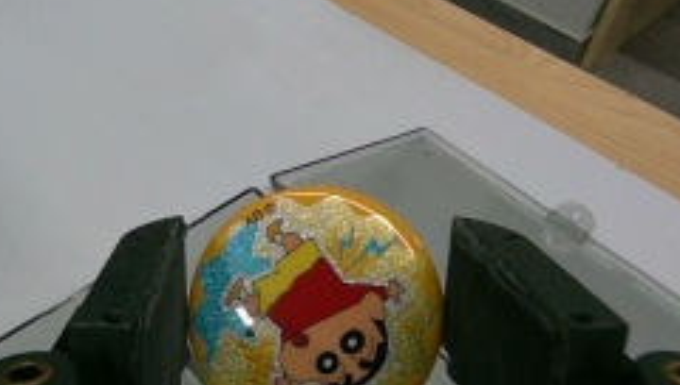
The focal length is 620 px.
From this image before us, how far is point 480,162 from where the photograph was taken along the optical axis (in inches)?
13.47

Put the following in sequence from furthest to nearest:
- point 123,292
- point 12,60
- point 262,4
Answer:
point 262,4 → point 12,60 → point 123,292

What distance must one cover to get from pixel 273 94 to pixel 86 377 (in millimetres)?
310

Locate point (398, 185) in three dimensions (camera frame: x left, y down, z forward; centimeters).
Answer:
(-2.9, -0.3, 32.3)

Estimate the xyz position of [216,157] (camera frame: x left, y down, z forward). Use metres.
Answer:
(0.067, -0.019, 0.326)

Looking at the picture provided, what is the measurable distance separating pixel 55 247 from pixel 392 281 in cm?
23.2

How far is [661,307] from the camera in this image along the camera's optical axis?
0.286 m

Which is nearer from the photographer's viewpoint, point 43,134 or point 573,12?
point 43,134

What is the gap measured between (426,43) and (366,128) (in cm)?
12.9

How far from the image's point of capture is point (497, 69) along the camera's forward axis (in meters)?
0.438

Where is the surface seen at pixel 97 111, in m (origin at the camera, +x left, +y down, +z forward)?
(0.139, -0.047, 0.342)

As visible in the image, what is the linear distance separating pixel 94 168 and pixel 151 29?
0.434 ft

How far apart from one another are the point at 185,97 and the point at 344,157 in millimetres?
115

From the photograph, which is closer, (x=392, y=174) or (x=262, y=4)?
(x=392, y=174)

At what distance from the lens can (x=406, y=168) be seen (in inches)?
13.03

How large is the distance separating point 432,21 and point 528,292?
422 millimetres

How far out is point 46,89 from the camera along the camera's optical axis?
352mm

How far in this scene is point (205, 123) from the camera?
0.344m

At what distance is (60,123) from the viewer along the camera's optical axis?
333 mm

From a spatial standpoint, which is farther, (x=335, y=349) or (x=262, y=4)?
(x=262, y=4)

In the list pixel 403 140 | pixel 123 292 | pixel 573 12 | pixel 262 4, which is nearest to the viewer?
pixel 123 292

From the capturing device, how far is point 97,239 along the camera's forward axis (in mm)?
281

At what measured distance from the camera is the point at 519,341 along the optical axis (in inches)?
3.04
